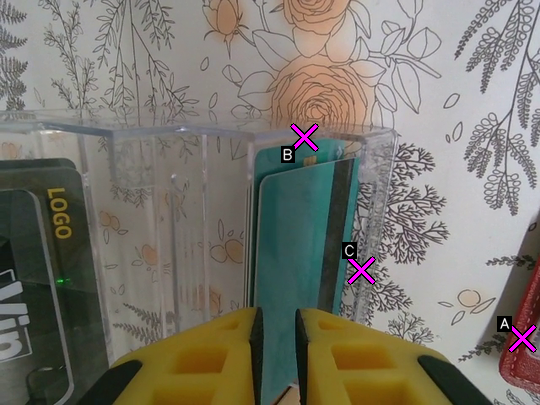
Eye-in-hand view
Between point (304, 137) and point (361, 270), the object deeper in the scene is point (361, 270).
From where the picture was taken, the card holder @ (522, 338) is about 4 inches away.
